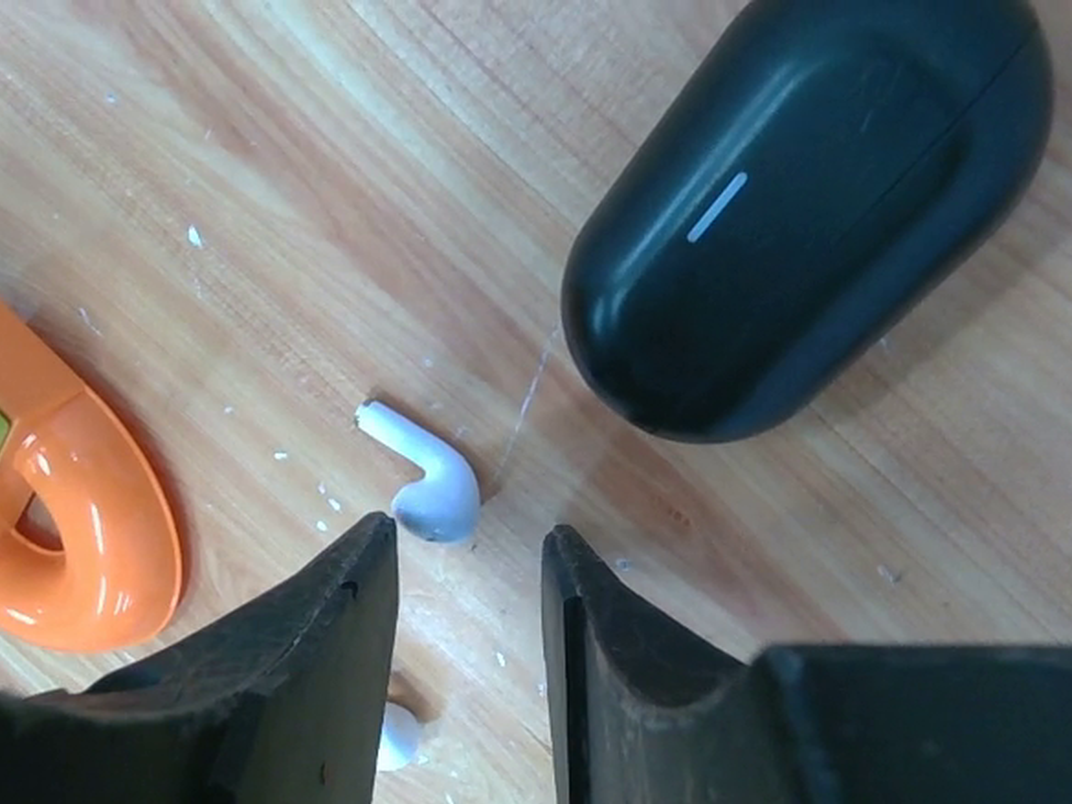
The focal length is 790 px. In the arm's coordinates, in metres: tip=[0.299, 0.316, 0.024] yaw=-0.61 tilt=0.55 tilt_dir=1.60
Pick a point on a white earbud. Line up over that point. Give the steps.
White earbud: pixel (439, 500)
Going straight down, the gripper lands at: (473, 522)
Offset right in the image ≈ -0.006 m
Offset up in the image ≈ 0.004 m
Image right, in the arm's axes = (cos(yaw), sin(yaw)) = (cos(-0.61), sin(-0.61)) = (0.820, -0.573)
Image up, in the arm's axes = (-sin(yaw), cos(yaw)) = (0.573, 0.820)
Move = offset right × image right + offset up × image up = -0.006 × (0.820, -0.573) + 0.004 × (0.573, 0.820) = (-0.003, 0.007) m
New position = tip + move = (0.299, 0.316) + (-0.003, 0.007) = (0.296, 0.323) m
Length of the move = √((-0.003)² + 0.007²) = 0.008 m
Lined up before moving (within 0.02 m)? 0.008 < 0.02, so yes
